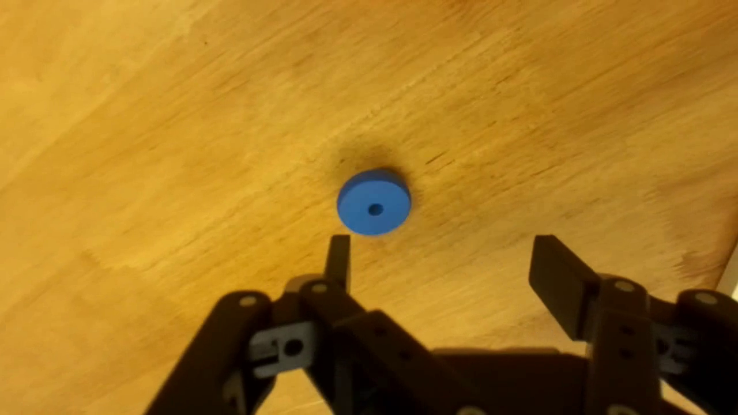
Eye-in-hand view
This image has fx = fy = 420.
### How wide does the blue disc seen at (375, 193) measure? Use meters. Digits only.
0.037

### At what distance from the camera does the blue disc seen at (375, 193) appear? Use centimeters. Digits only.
21.0

